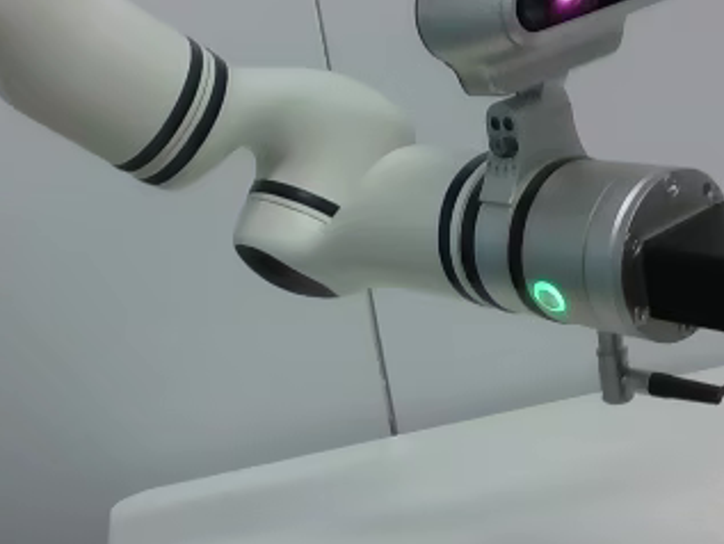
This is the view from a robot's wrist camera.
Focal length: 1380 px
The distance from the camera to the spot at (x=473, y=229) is 20 inches.
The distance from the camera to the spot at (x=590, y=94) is 36 inches.
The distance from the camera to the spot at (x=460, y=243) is 21 inches.
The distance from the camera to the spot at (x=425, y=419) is 36 inches.
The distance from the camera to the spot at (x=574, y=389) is 37 inches.
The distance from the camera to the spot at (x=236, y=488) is 33 inches.
